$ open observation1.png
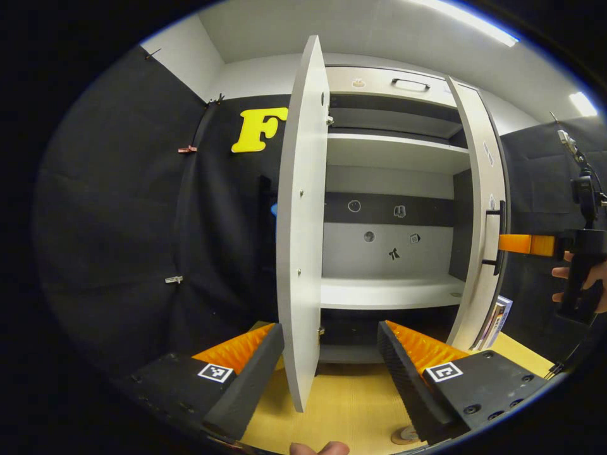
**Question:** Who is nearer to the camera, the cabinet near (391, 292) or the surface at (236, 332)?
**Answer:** The cabinet near (391, 292).

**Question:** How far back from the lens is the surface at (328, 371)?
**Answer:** Around 50.9 cm.

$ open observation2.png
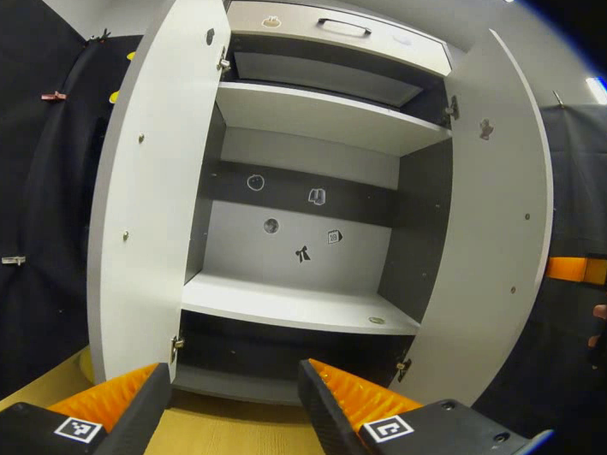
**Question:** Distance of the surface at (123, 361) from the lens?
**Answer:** Around 21.1 cm.

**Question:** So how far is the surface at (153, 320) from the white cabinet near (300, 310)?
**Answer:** Around 28.8 cm.

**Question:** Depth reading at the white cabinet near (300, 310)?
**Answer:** Around 51.2 cm.

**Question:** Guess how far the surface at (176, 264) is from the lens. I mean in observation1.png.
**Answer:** Around 80.5 cm.

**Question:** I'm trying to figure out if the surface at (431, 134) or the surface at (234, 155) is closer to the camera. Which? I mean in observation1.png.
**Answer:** The surface at (431, 134).

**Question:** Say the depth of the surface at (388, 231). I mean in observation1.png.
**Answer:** Around 67.7 cm.

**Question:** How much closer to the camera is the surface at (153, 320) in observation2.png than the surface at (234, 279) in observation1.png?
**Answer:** 63.2 cm.

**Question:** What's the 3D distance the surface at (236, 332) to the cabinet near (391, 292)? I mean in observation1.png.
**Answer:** Around 88.5 cm.

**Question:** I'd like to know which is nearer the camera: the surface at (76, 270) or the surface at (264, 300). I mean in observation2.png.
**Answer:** The surface at (264, 300).

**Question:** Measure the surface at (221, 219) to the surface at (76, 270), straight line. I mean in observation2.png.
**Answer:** Around 61.5 cm.

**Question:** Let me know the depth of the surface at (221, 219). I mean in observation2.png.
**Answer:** Around 69.7 cm.

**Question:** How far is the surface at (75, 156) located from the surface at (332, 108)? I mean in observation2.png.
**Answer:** Around 85.4 cm.

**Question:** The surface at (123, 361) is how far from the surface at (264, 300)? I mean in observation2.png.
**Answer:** Around 33.8 cm.

